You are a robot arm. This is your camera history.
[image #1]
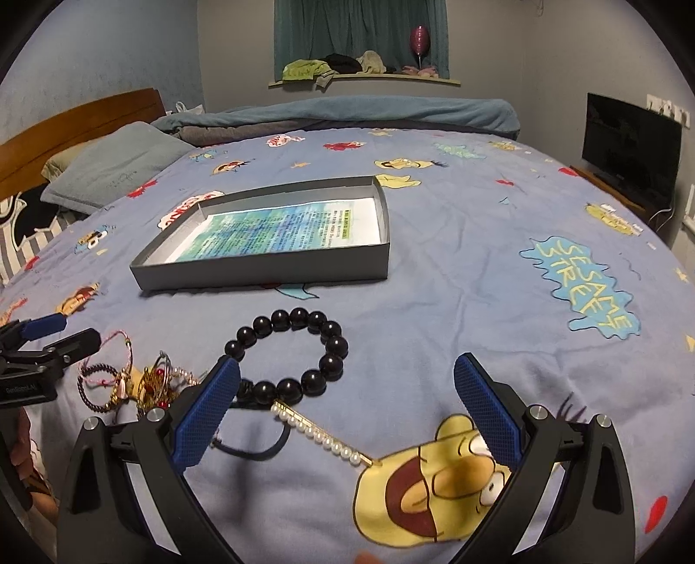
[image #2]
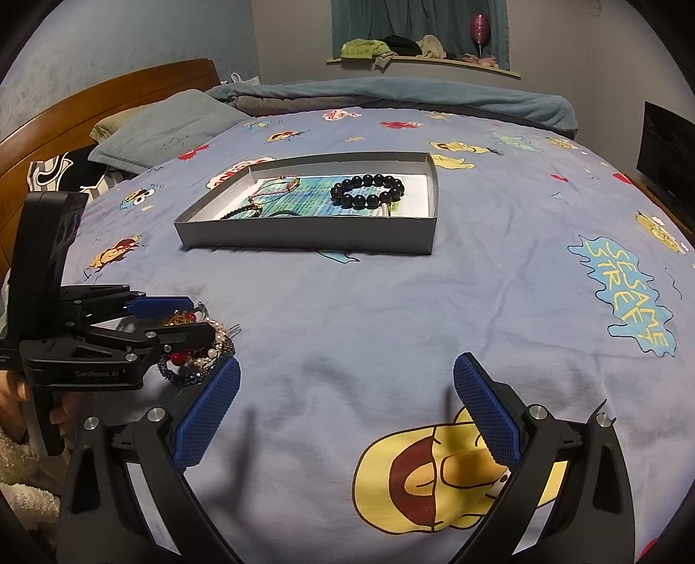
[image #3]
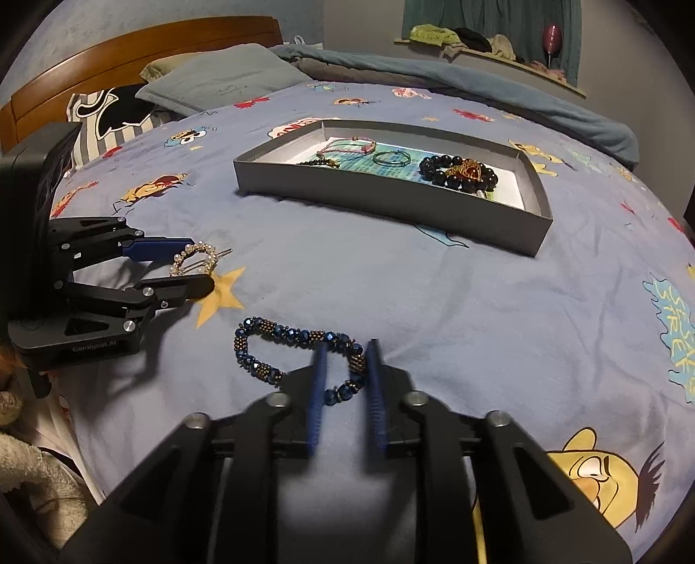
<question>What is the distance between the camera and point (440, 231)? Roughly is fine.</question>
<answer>The camera is 188 mm from point (440, 231).</answer>
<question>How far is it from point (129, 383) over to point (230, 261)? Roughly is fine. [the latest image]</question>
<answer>Looks like 109 mm.</answer>
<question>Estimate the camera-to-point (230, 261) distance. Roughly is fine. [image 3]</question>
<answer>The camera is 174 mm from point (230, 261).</answer>
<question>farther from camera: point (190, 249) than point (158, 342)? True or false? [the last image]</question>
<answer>True.</answer>
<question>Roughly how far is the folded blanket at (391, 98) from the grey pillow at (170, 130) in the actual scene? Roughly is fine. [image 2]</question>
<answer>915 mm or so.</answer>
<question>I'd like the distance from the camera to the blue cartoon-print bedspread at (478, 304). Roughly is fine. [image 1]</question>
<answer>It's about 196 mm away.</answer>
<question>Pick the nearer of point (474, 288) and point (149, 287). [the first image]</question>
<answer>That's point (474, 288).</answer>
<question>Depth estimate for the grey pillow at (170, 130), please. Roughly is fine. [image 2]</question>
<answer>Somewhere near 730 mm.</answer>
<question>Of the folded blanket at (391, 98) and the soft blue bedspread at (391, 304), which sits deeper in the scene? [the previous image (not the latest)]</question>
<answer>The folded blanket, by depth.</answer>
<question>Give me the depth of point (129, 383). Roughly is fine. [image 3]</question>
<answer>The camera is 116 mm from point (129, 383).</answer>
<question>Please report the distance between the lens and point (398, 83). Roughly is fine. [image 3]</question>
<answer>Roughly 876 mm from the viewpoint.</answer>
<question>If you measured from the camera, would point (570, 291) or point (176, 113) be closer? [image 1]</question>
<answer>Point (570, 291) is closer.</answer>
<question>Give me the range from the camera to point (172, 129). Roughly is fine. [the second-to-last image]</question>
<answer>Looks like 744 mm.</answer>
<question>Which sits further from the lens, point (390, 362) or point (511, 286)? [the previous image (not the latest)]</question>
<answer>That would be point (511, 286).</answer>
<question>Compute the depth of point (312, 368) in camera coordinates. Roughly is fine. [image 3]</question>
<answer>98 mm.</answer>
